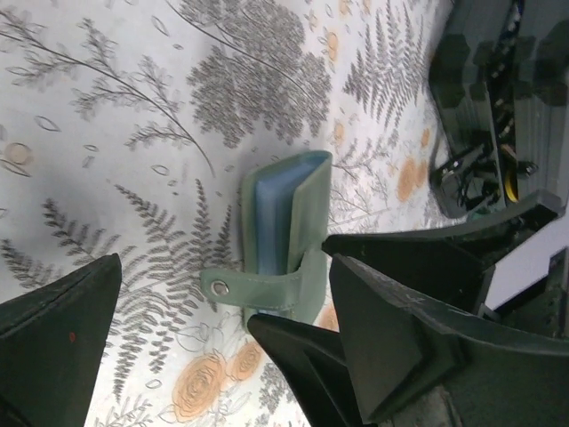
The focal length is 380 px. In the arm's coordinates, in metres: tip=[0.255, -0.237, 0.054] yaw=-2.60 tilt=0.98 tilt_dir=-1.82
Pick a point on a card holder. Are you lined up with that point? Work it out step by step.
Card holder: at (276, 288)
Spot straight below the gripper: (160, 241)
Offset right in the picture: about 0.047 m
Offset up in the picture: about -0.029 m
Picture right, in the arm's axes = (cos(yaw), sin(yaw)) = (cos(-2.60), sin(-2.60)) = (-0.857, -0.516)
Picture up, in the arm's axes = (-sin(yaw), cos(yaw)) = (0.516, -0.857)
Move = offset right * picture right + offset up * picture up = 0.047 * (-0.857, -0.516) + (-0.029) * (0.516, -0.857) = (-0.055, 0.001) m
Goal = tip + move = (0.255, -0.237) + (-0.055, 0.001) = (0.200, -0.236) m
Distance to move = sqrt((-0.055)^2 + 0.001^2) = 0.055 m
Lined up (within 0.02 m)? 0.055 >= 0.02, so no
